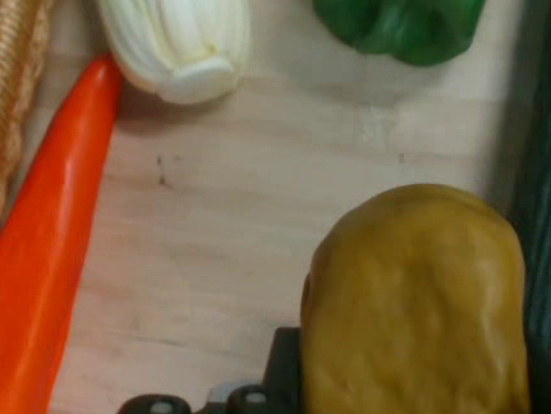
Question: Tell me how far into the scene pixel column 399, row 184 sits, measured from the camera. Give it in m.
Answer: In this image, the depth of pixel column 399, row 184 is roughly 0.295 metres.

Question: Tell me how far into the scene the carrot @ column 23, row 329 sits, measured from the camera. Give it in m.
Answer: In this image, the depth of the carrot @ column 23, row 329 is roughly 0.280 metres.

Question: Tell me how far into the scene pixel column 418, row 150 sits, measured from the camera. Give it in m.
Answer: In this image, the depth of pixel column 418, row 150 is roughly 0.297 metres.

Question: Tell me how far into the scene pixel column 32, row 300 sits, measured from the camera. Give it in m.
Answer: In this image, the depth of pixel column 32, row 300 is roughly 0.282 metres.

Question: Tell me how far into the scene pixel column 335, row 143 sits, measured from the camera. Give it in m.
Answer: In this image, the depth of pixel column 335, row 143 is roughly 0.301 metres.

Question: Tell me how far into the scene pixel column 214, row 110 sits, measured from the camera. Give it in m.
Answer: In this image, the depth of pixel column 214, row 110 is roughly 0.309 metres.

